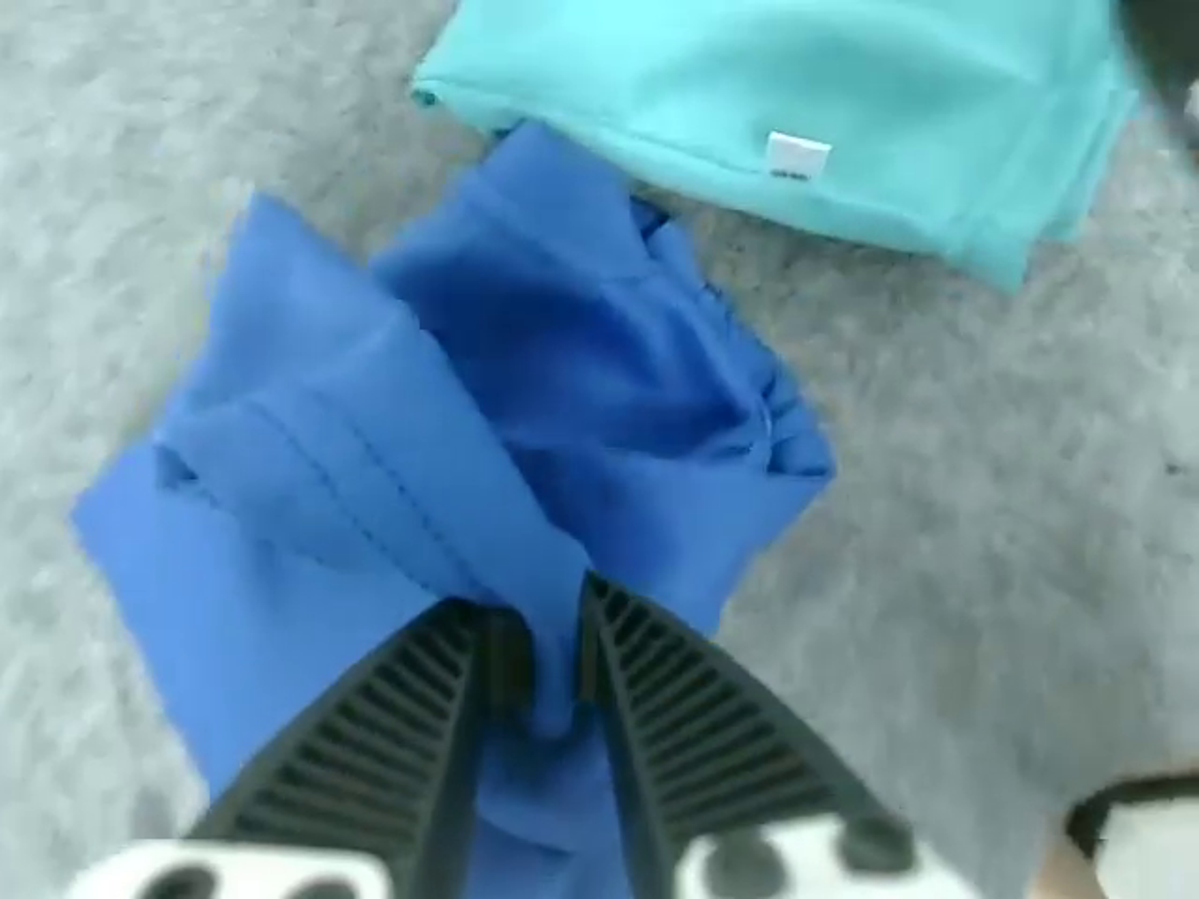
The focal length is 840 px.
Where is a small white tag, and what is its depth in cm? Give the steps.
Pixel: (793, 158)
Opposite edges: (767, 151), (824, 164)
Size in the image = √((824 - 767)² + (164 - 151)²) = 58 px
Actual size ≈ 1.3 cm
Depth = focal length · actual size / size in the image = 840 · 1.3 / 58 = 18.8 cm
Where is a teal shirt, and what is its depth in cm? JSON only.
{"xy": [967, 117], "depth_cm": 20.1}
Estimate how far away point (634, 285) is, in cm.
19.3
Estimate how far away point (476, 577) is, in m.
0.12
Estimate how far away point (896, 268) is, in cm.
22.9
